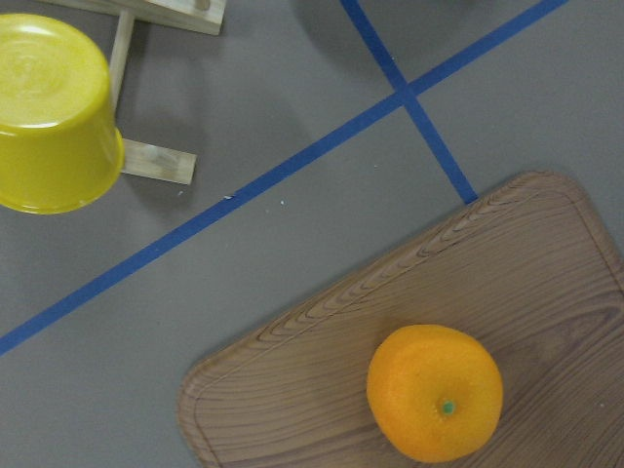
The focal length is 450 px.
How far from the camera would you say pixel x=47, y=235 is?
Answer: 11.6 in
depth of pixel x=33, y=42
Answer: 7.7 in
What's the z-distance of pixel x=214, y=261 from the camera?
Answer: 11.8 in
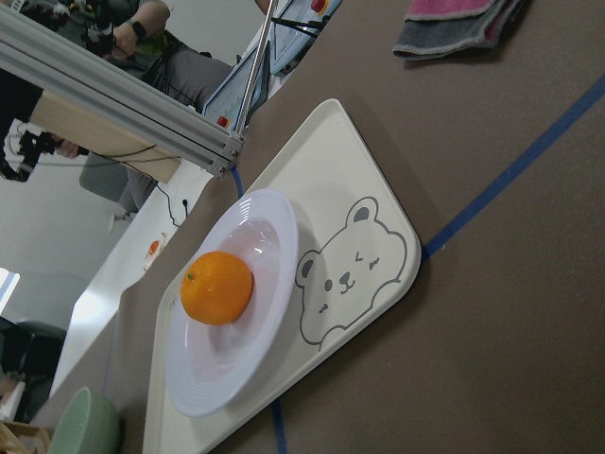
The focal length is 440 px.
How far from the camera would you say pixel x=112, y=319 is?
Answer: 32.2 in
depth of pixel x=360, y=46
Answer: 18.8 in
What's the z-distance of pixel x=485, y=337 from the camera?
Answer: 9.3 in
